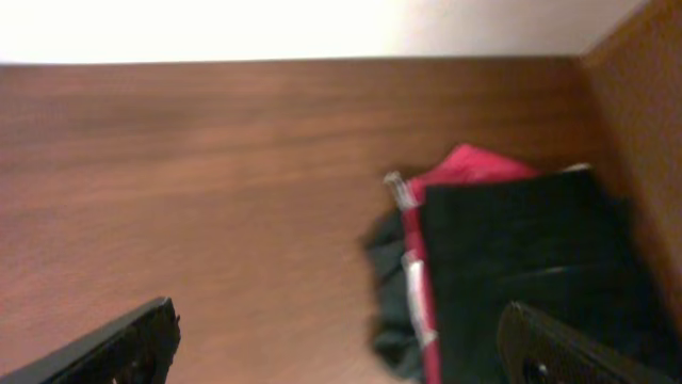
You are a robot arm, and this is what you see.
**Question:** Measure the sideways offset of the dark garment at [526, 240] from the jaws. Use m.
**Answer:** I'd say 0.188 m right.

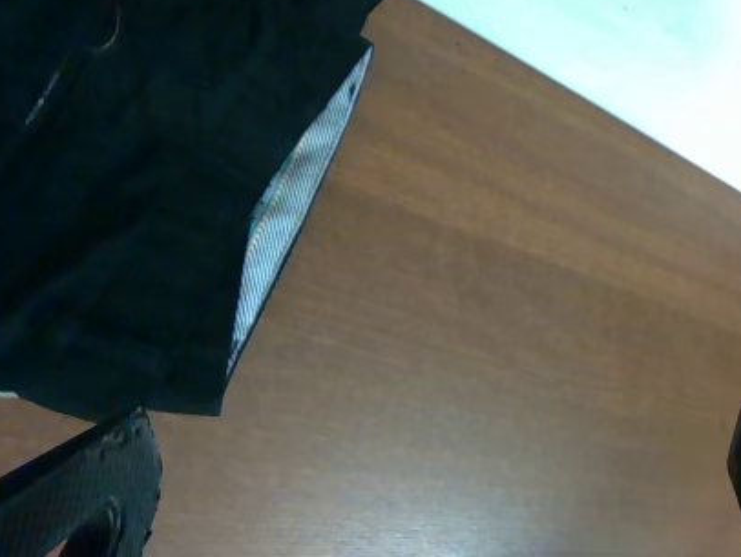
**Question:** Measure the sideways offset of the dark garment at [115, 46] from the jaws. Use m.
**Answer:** I'd say 0.166 m left.

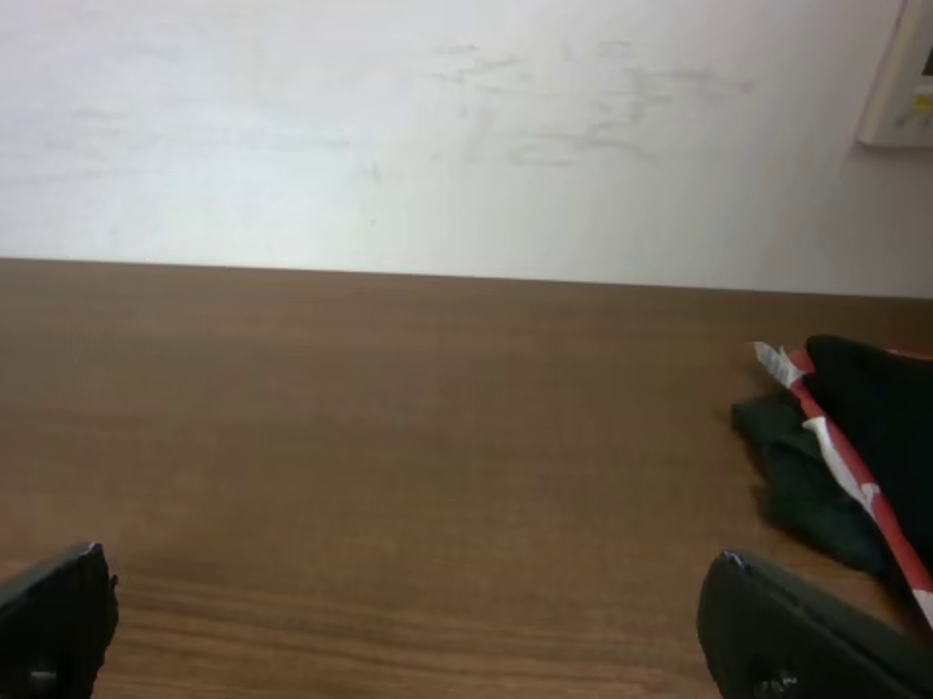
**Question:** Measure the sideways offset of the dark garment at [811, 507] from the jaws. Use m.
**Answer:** I'd say 0.218 m right.

